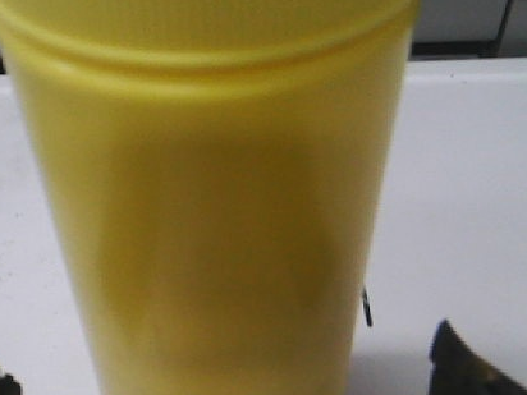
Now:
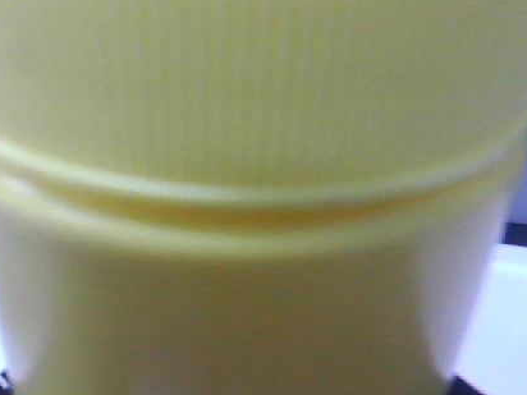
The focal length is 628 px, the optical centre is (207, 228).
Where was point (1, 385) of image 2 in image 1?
on the gripper
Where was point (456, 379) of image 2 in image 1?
on the gripper
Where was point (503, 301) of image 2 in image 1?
hidden
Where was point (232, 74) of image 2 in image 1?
out of view
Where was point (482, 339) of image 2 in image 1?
hidden
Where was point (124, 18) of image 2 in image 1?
out of view
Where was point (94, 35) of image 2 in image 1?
out of view
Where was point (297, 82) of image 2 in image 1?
out of view
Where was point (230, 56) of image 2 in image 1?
out of view
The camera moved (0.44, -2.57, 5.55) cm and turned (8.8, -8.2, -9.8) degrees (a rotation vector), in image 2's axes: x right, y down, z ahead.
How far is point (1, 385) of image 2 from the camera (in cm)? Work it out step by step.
In image 1: it moves with the camera, so can't triangulate
Depth ≈ 10.0 cm
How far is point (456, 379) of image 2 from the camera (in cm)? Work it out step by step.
In image 1: it moves with the camera, so can't triangulate
Depth ≈ 9.9 cm
